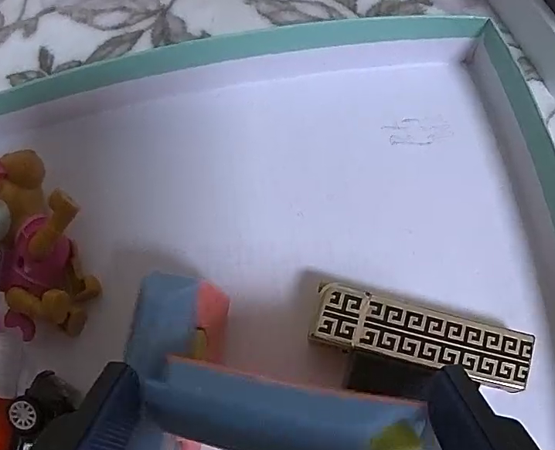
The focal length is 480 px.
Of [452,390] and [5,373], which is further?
[5,373]

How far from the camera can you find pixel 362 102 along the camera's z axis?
200 millimetres

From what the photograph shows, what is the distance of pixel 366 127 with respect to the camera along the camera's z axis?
19.5cm

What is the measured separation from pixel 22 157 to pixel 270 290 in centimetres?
11.1

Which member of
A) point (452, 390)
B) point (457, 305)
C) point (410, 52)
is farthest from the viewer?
point (410, 52)

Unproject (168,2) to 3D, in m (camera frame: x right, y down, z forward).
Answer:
(-0.058, -0.120, 0.231)

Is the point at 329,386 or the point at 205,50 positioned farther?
the point at 205,50

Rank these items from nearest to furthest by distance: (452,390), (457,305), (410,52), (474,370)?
(452,390)
(474,370)
(457,305)
(410,52)

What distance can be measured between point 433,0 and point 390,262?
14.9cm

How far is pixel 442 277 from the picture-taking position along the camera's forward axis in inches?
6.76

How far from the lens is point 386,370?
0.486 feet

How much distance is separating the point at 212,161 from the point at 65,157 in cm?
7.0

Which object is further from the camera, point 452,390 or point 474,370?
point 474,370

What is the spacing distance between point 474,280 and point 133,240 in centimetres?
13.5

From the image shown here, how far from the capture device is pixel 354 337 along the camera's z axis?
15.0 cm

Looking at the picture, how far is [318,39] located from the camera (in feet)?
0.62

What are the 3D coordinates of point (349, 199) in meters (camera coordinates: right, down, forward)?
(0.028, -0.010, 0.185)

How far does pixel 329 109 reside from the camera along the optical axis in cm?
19.9

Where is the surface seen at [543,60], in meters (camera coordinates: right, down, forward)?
(0.131, -0.082, 0.199)

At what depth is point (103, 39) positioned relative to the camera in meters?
0.23

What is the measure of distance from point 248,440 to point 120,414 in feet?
0.10

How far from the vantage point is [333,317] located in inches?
6.03

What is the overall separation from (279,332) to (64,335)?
86 mm
